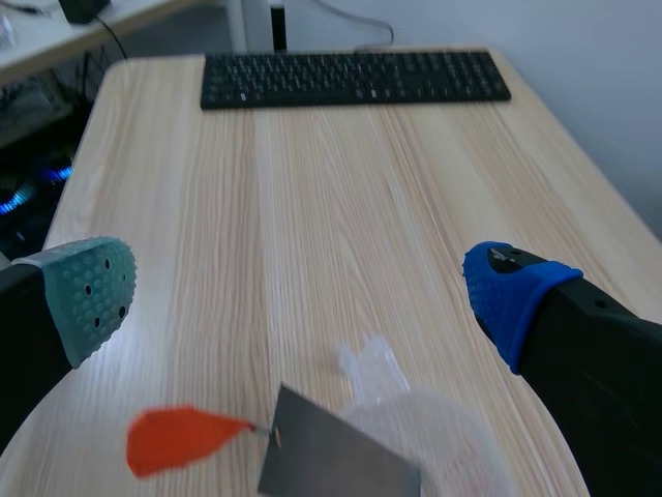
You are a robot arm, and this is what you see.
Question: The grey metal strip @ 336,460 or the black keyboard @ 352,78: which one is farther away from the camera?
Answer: The black keyboard

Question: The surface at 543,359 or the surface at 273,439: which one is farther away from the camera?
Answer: The surface at 273,439

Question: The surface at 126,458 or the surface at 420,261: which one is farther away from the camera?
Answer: The surface at 420,261

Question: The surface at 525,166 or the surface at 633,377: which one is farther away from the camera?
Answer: The surface at 525,166

